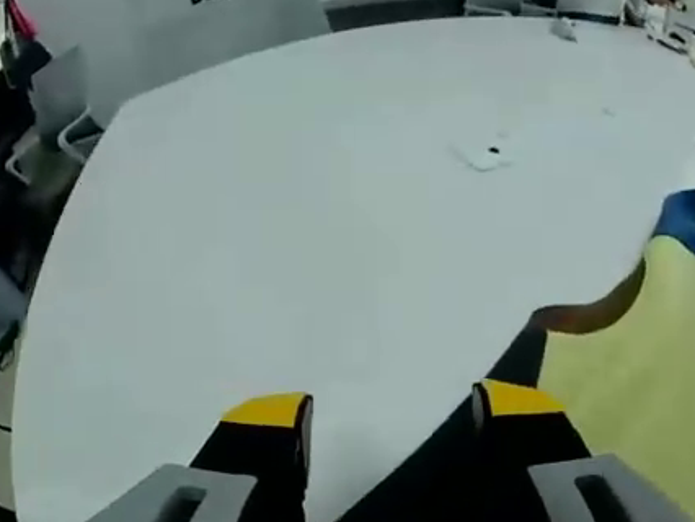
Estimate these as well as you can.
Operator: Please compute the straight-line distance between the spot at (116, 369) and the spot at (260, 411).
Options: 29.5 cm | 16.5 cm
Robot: 16.5 cm
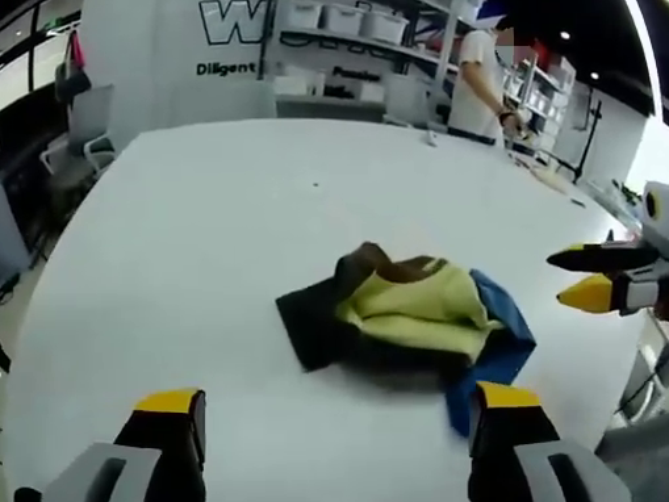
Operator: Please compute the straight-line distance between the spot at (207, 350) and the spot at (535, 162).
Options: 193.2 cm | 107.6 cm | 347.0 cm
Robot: 193.2 cm
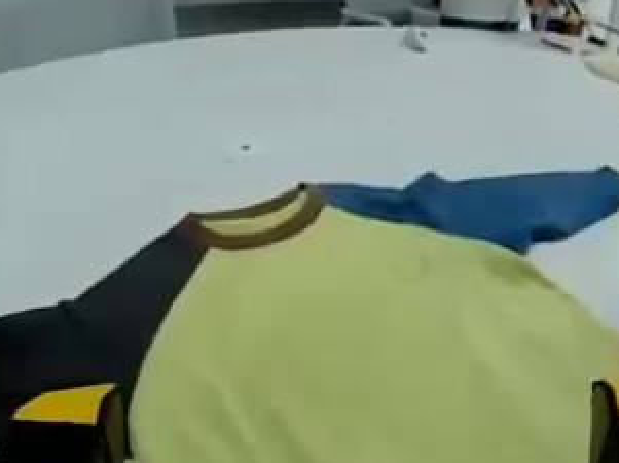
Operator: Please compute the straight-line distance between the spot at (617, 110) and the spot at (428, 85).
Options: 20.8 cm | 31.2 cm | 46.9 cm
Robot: 46.9 cm
